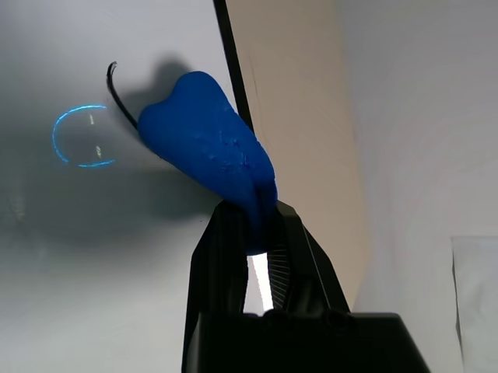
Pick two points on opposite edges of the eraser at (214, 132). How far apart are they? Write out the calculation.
True size ≈ 3.2 cm
Edges: (177, 168), (235, 112)
Apparent size = √((235 − 177)² + (168 − 112)²) = 81 px
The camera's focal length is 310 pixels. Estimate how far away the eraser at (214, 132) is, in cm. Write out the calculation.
Distance from the camera = focal length × true size / apparent size = 310 × 3.2 / 81 = 12.2 cm
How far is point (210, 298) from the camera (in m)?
0.077
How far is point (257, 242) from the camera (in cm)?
12.2
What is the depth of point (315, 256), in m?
0.098
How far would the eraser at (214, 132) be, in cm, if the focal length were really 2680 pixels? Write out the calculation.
Distance from the camera = focal length × true size / apparent size = 2680 × 3.2 / 81 = 105.9 cm
